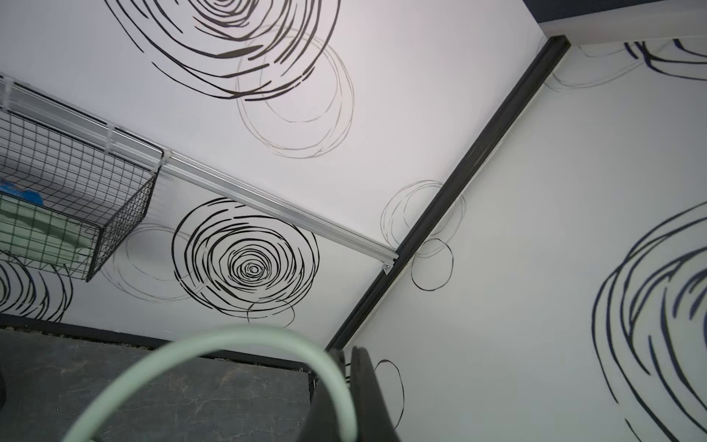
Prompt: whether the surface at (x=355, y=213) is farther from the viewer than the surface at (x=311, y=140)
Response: yep

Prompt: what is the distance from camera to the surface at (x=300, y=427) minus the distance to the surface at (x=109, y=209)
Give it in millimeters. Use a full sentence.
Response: The depth of the surface at (x=300, y=427) exceeds that of the surface at (x=109, y=209) by 164 millimetres.

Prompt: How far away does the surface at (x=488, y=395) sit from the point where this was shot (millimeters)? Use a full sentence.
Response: The camera's distance to the surface at (x=488, y=395) comes out to 376 millimetres.

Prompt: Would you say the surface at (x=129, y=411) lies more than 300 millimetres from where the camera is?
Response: yep

